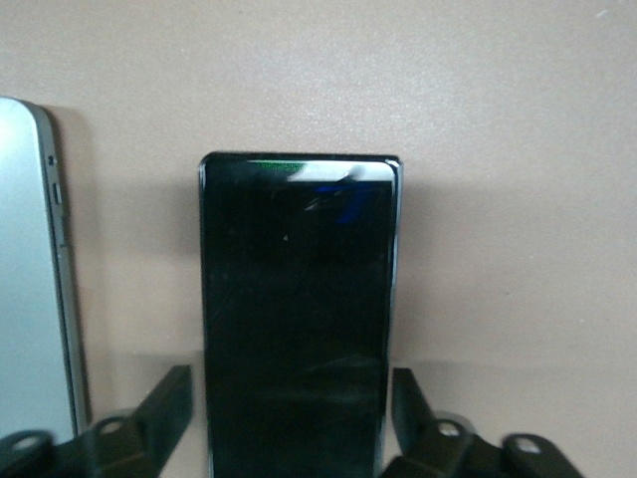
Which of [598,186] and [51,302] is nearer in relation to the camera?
[598,186]

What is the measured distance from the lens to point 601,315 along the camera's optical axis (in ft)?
0.480

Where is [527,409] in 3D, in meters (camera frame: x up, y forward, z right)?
(-0.069, 0.156, 0.084)

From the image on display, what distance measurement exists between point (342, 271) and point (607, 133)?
0.342 ft

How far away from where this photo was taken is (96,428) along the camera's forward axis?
0.353 ft

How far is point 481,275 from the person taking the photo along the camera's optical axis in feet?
0.480

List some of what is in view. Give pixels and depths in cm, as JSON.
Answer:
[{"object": "phone", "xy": [299, 319], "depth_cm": 14.0}]

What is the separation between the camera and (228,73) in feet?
0.453

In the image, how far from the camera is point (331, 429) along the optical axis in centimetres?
14.8

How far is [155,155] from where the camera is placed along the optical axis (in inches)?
5.74

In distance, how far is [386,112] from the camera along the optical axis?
0.137 m

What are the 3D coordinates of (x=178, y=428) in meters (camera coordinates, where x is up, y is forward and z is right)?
(-0.068, 0.137, -0.051)

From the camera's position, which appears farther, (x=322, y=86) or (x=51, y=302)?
(x=51, y=302)

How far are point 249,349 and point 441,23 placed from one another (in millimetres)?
133

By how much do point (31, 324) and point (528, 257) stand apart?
20.2cm

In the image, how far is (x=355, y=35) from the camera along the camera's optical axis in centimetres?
13.3

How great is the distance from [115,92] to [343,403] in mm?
145
